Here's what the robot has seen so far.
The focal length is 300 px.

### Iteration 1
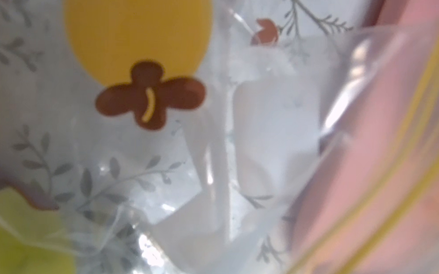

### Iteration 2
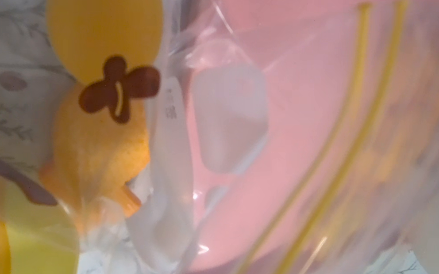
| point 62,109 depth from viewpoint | 91 mm |
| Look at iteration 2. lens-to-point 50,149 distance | 94 mm |
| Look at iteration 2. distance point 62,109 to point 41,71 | 13 mm |
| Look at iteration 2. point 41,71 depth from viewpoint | 85 mm |
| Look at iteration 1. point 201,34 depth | 91 mm |
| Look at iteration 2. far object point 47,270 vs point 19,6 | point 47,270 |
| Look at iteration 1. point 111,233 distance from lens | 91 mm |
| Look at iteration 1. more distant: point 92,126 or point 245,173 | point 245,173 |
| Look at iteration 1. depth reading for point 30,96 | 70 mm |
